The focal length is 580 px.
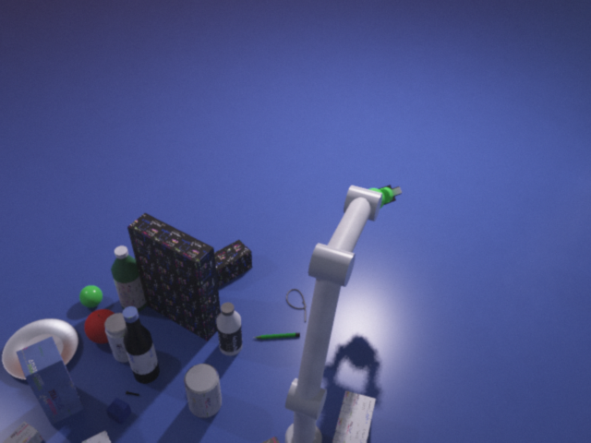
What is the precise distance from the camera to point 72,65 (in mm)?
2416

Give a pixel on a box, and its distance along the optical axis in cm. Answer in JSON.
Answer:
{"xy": [232, 261], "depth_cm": 154.0}

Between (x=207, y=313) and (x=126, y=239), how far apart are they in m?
0.45

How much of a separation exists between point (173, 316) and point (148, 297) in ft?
0.27

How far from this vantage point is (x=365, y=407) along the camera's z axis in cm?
123.8

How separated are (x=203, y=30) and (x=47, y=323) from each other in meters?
1.68

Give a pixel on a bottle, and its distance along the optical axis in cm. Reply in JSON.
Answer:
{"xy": [139, 348], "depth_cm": 125.4}

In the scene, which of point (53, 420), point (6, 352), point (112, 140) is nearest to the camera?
point (53, 420)

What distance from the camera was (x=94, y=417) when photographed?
1.28 meters

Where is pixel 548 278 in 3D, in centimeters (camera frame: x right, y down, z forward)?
(70.6, 15.8, 161.4)

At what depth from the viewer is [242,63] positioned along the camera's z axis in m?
2.46

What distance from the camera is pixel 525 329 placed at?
1486 millimetres

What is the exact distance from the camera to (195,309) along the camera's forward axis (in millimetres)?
1370

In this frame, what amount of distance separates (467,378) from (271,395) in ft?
1.53

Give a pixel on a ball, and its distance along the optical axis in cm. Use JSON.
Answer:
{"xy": [90, 296], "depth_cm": 146.8}

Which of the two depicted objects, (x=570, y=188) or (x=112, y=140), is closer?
(x=570, y=188)

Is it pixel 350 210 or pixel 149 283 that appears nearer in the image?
pixel 350 210

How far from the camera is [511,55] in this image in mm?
2562

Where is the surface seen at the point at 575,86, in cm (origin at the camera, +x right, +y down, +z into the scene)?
(115.2, -55.6, 238.2)

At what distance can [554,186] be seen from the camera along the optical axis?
1906 mm
